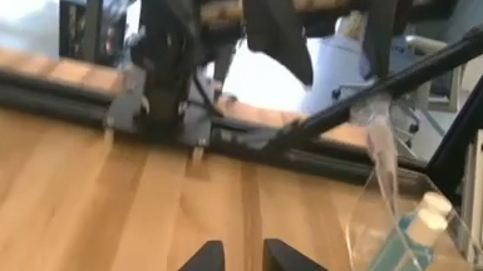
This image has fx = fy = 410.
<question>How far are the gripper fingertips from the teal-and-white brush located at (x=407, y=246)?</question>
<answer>245 mm</answer>
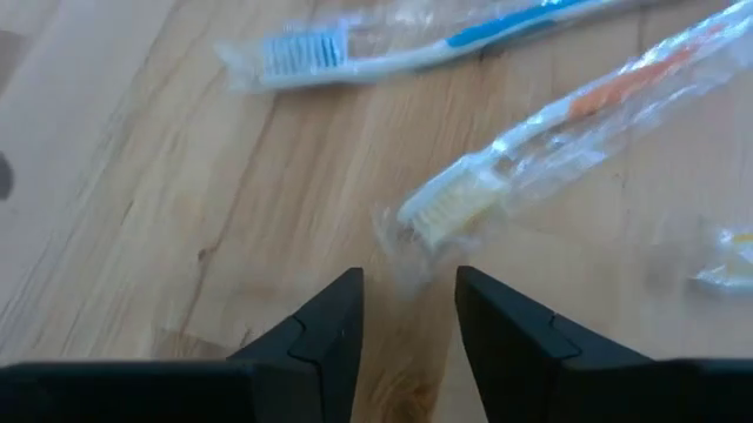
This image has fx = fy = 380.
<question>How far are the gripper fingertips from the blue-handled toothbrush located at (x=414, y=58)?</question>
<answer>80 mm</answer>
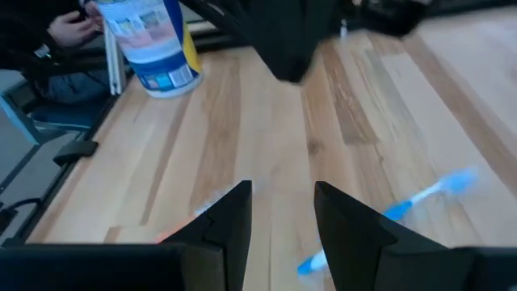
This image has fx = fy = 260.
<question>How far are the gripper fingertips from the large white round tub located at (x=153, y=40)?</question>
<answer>350 mm</answer>
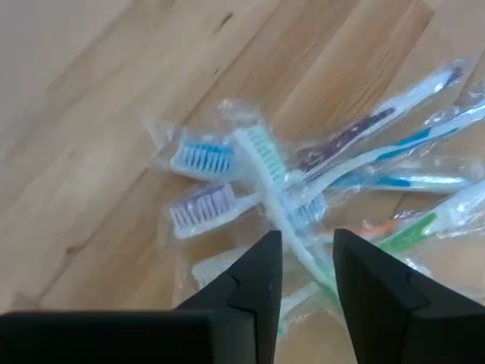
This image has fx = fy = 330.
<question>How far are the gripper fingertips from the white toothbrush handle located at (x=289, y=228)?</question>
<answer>48 mm</answer>
